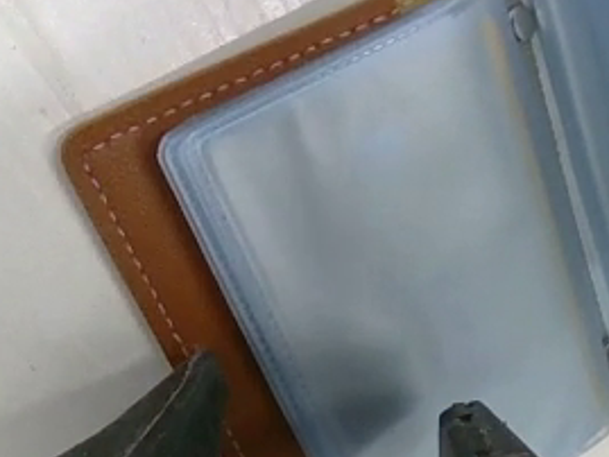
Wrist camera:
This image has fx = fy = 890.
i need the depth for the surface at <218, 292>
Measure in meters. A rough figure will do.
0.15 meters or so.

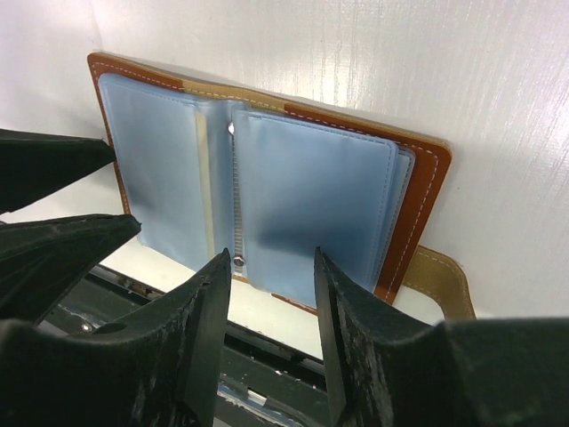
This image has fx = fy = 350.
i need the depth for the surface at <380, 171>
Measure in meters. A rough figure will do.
0.12 meters or so.

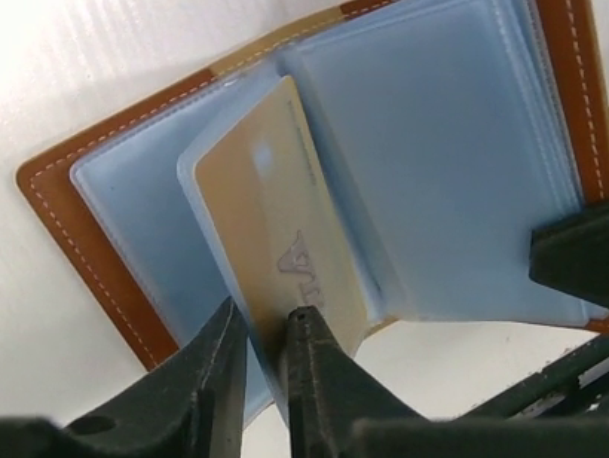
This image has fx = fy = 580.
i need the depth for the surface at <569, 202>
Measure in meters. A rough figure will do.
0.14 meters or so.

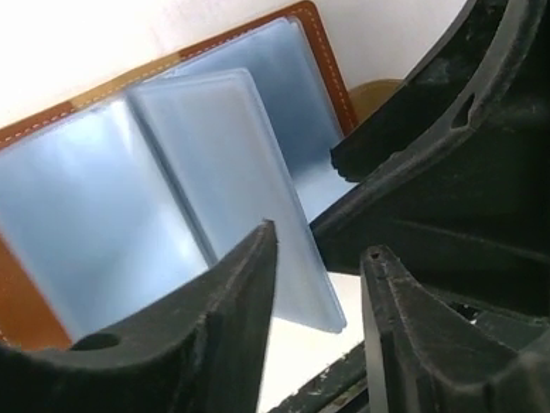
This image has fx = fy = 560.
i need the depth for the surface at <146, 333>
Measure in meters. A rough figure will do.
0.09 meters or so.

